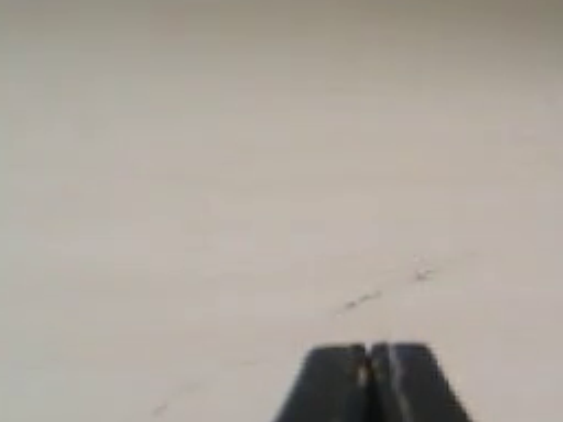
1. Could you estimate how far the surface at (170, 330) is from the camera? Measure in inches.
The depth is 15.1 in.
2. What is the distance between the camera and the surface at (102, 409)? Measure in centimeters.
36.0 cm.
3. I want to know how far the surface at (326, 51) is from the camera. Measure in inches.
Estimated at 20.8 in.
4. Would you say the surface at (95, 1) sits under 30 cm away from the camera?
no
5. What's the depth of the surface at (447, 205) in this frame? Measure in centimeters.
It's about 42.5 cm away.
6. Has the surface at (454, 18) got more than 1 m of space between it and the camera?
no
